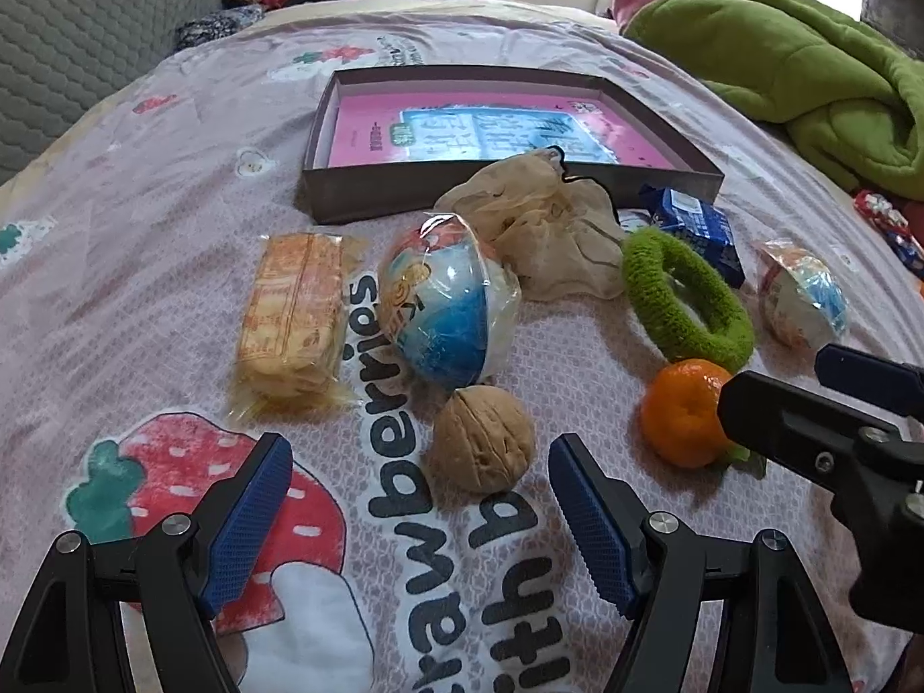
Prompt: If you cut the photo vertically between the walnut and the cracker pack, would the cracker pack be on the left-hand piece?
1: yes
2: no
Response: 1: yes

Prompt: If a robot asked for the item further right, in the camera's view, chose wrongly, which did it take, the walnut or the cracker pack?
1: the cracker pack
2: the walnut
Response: 1: the cracker pack

